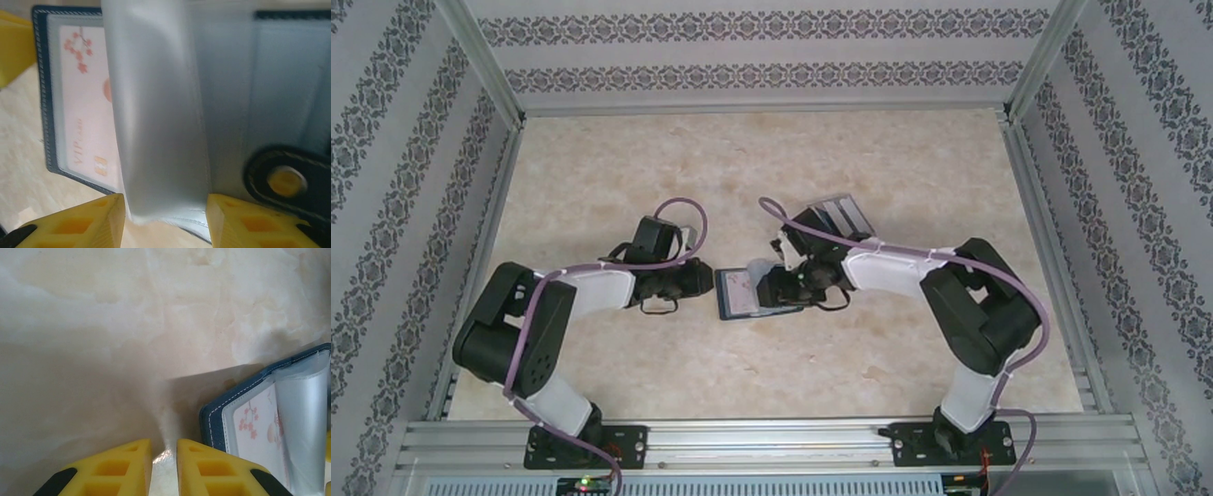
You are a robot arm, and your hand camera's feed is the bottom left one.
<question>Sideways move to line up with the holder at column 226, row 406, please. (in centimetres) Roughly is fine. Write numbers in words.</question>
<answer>three centimetres to the right</answer>
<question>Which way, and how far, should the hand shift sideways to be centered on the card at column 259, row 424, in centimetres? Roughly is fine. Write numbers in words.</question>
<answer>five centimetres to the right</answer>
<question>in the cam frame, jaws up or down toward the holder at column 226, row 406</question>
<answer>up</answer>
